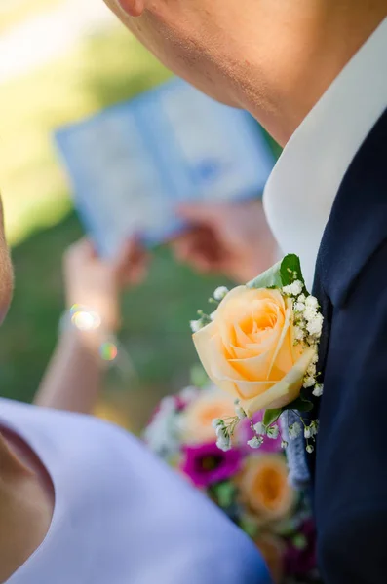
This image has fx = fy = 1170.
Give the depth of the rose petal located at (280,387) relative to the camera. I need it in cm. -> 57.0
Which one is more in the foreground, the yellow rose located at (254,348) or the blue booklet? -> yellow rose
How far does the spot at pixel (308,465) lie from the point of view of this shot, in cm? -> 62.1
